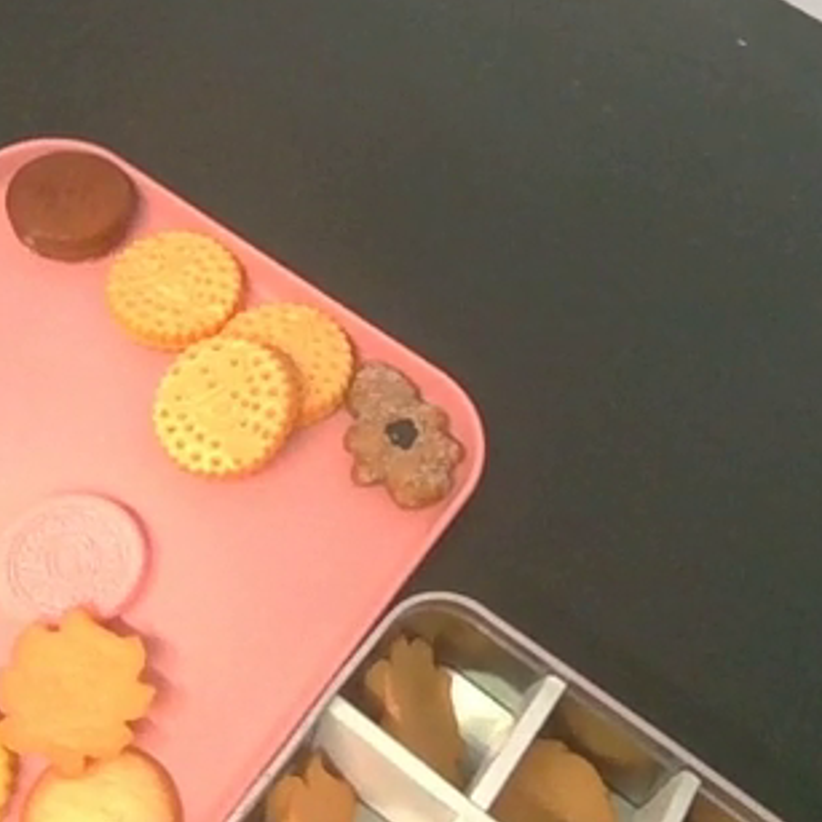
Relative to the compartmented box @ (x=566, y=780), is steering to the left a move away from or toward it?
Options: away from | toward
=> away from
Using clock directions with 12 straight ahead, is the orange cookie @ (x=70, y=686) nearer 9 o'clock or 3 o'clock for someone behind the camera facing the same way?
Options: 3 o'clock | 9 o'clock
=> 9 o'clock
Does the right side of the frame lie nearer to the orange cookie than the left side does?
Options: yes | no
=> no
